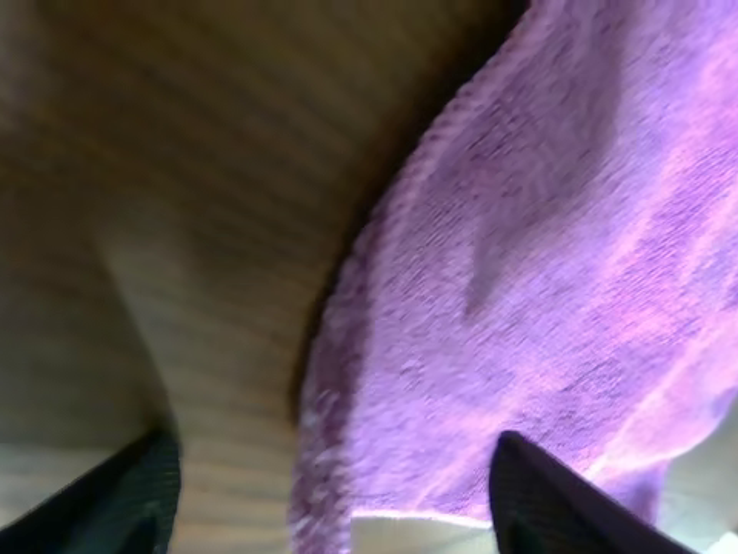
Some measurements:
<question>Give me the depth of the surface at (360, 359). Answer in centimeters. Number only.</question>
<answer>9.0</answer>
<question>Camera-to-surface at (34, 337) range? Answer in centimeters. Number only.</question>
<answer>6.6</answer>
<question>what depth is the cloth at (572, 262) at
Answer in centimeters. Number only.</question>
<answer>12.7</answer>
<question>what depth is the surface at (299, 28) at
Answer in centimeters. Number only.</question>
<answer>6.3</answer>
